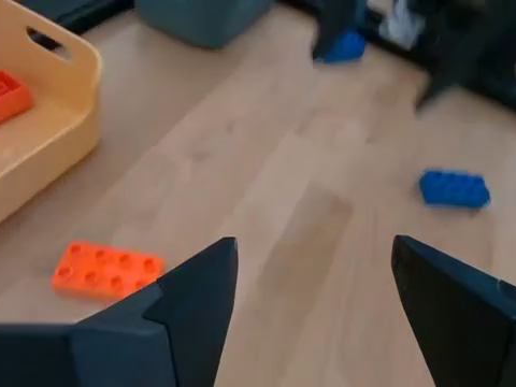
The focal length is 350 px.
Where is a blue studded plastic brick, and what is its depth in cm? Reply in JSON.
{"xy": [454, 188], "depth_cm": 34.4}
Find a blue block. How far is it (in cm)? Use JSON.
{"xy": [346, 52], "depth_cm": 45.0}
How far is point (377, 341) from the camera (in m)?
0.26
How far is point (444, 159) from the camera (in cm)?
39.3
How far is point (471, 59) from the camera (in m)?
0.17
